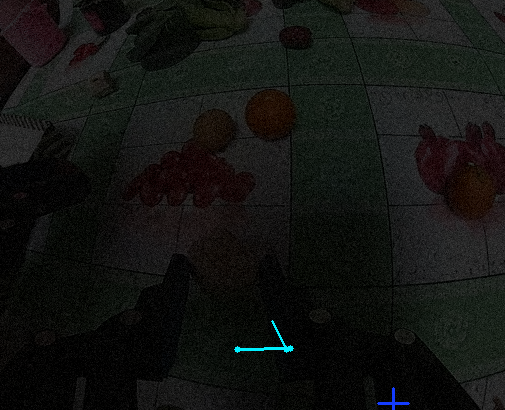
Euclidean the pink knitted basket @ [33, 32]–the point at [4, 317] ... 39.1 cm
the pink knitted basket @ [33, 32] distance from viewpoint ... 27.8 cm
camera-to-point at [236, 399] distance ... 13.2 cm
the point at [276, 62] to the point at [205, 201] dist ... 13.0 cm
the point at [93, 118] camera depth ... 24.0 cm
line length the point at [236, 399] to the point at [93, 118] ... 26.3 cm
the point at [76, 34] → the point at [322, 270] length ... 49.2 cm
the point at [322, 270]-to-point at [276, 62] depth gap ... 6.4 cm
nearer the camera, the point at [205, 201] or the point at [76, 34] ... the point at [205, 201]
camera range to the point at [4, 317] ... 17.4 cm
